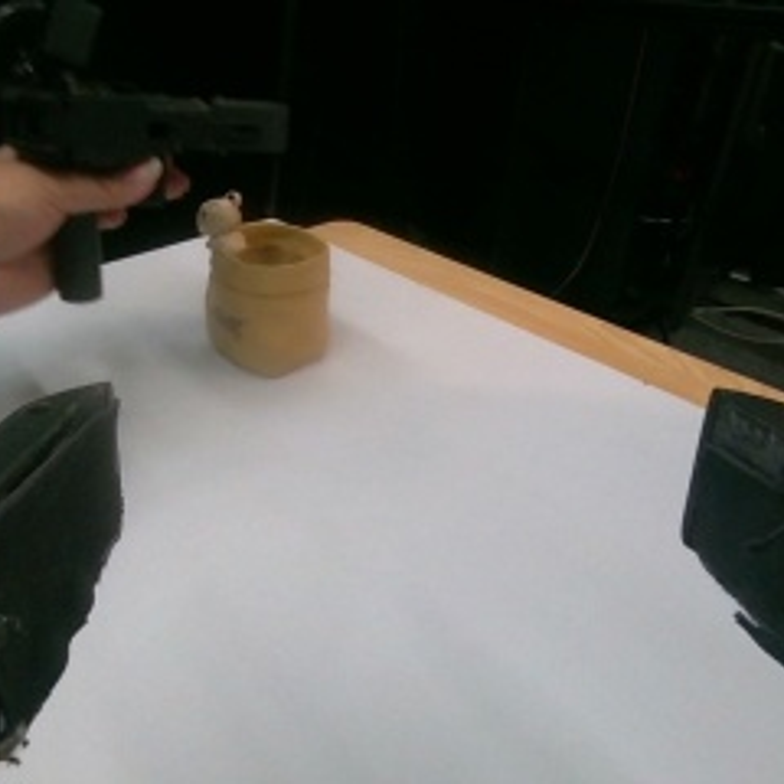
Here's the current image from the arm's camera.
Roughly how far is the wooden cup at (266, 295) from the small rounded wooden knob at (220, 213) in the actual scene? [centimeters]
5.8 cm
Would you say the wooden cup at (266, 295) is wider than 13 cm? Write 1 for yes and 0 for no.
0
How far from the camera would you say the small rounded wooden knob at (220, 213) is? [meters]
0.429 m
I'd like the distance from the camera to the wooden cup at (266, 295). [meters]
0.423 m
